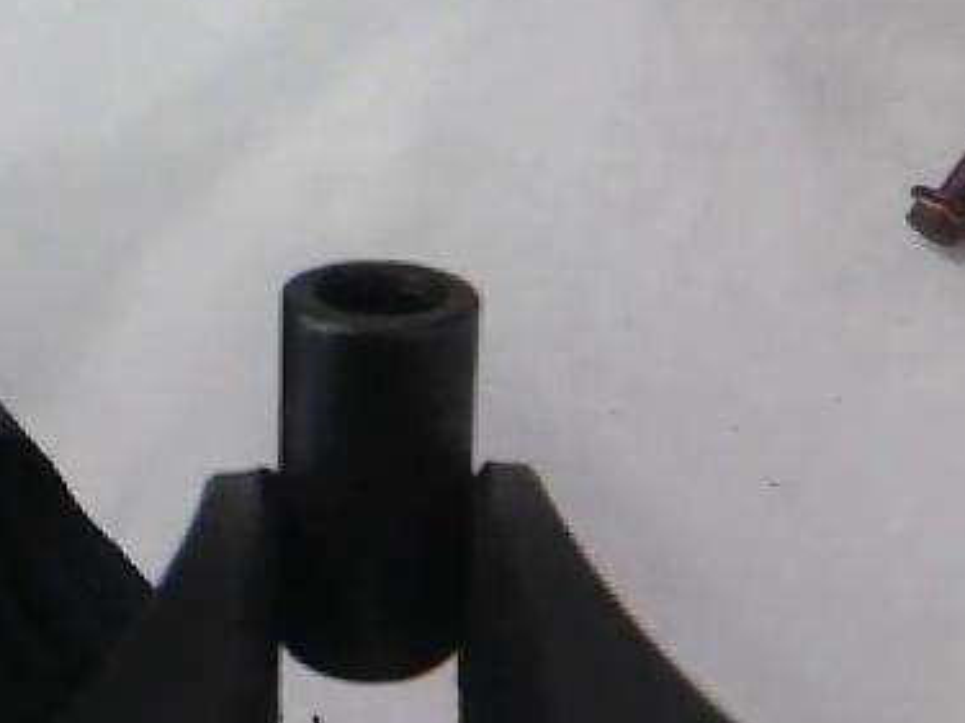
1. Camera distance of the stubby black sleeve?
Relative to the camera, the stubby black sleeve sits at a depth of 106 mm.
2. Looking at the picture, what's the actual width of the stubby black sleeve?
The real width of the stubby black sleeve is roughly 17 mm.
3. I'd like the real length of the stubby black sleeve, please.
A ruler laid along the stubby black sleeve would read about 38 mm.
